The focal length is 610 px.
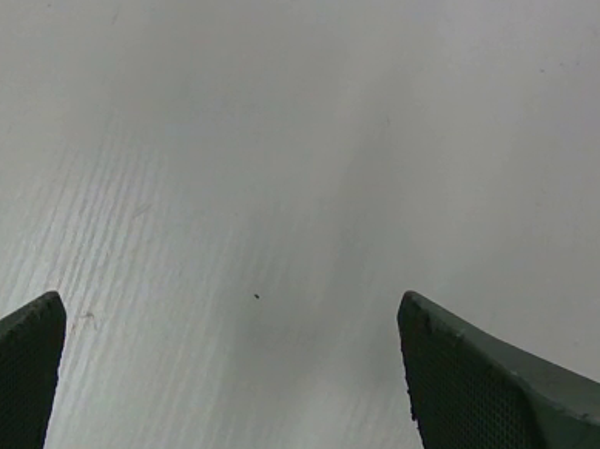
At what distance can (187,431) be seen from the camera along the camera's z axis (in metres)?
0.230

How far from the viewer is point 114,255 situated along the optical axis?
233mm

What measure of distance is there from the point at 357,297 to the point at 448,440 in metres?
0.118

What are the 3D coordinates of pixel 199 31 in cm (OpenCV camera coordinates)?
(-4.0, -7.8, 23.9)

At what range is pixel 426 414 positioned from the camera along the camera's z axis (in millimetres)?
131

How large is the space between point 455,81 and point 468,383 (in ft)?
0.527

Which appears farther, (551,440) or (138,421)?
(138,421)

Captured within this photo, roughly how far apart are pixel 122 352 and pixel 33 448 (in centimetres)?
11.2

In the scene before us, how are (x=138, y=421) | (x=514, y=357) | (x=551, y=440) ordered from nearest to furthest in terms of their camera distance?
(x=551, y=440) < (x=514, y=357) < (x=138, y=421)

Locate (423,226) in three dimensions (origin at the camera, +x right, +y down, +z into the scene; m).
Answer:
(0.047, 0.001, 0.238)

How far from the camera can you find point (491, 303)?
23.7 cm

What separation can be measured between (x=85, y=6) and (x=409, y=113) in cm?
13.8

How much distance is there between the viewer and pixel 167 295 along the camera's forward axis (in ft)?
0.765

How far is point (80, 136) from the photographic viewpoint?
0.235 metres

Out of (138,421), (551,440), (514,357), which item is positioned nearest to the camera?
(551,440)

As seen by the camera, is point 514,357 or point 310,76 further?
point 310,76

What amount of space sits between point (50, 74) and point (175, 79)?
0.052 meters

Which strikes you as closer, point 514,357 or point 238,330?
point 514,357

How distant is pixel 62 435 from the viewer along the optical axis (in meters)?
0.229

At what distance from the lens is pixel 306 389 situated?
9.17 inches

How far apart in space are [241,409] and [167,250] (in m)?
0.068

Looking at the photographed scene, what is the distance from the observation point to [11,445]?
0.108 metres

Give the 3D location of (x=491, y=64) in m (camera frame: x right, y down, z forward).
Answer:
(0.074, -0.062, 0.242)
